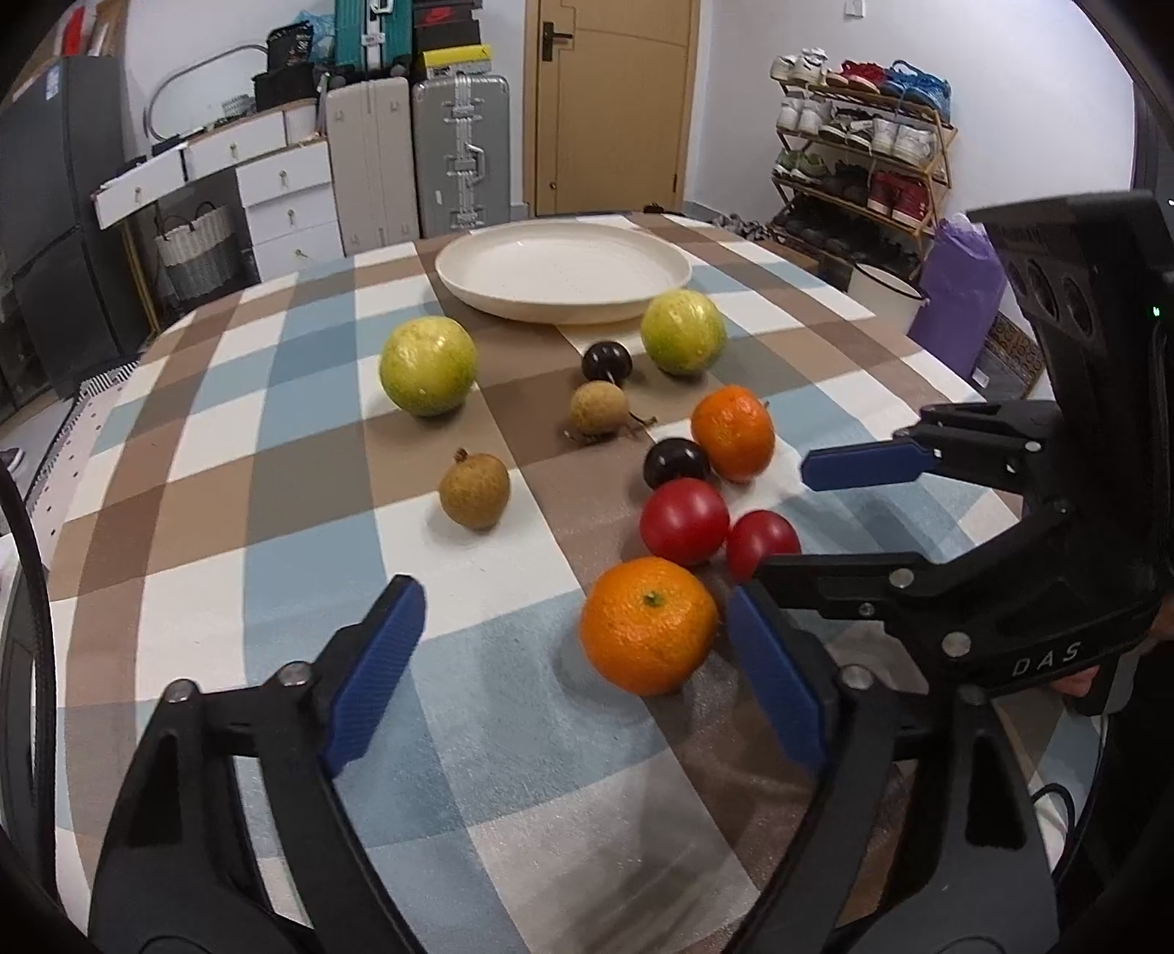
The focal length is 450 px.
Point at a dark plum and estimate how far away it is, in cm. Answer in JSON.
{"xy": [676, 461], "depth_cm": 17.5}
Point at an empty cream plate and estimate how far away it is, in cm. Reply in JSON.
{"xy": [470, 274], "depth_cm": 33.9}
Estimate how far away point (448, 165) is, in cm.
130.9
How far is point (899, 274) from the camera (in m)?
1.097
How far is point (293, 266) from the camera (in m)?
1.322
